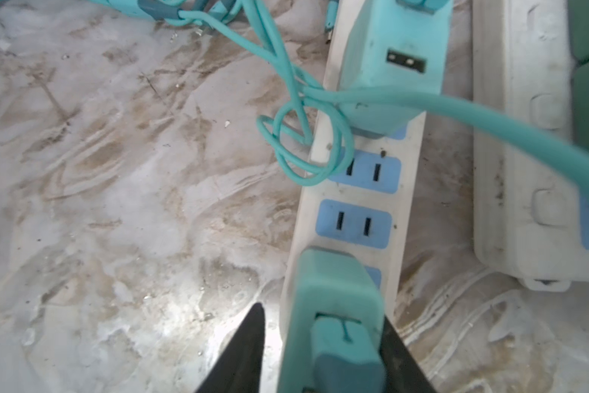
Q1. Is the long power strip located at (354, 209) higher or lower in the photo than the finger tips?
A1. higher

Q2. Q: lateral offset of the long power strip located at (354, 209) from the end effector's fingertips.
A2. right by 17 millimeters

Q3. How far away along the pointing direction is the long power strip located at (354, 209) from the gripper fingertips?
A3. approximately 33 millimeters

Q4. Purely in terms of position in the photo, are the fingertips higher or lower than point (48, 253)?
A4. lower

